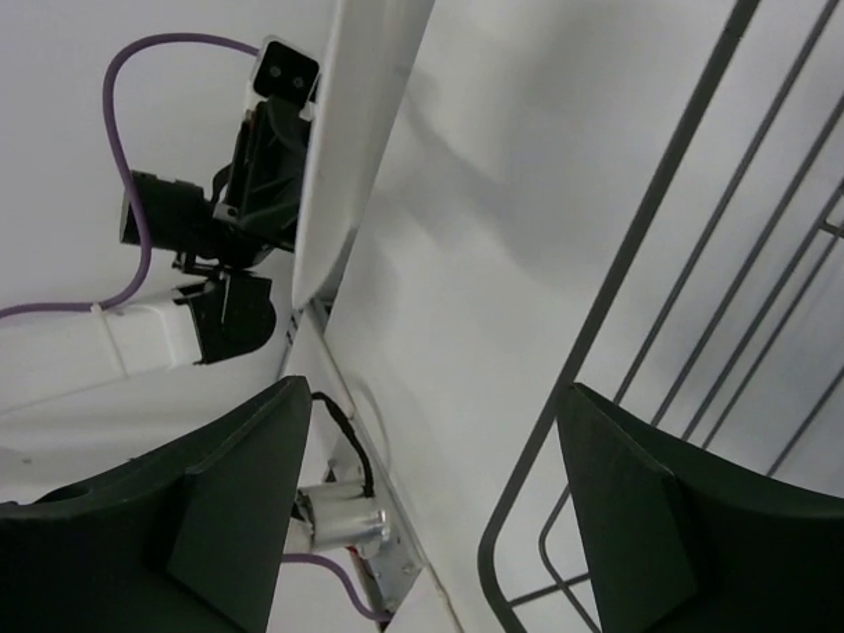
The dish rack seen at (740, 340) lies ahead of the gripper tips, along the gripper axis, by 0.091 m.
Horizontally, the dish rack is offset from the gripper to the right.
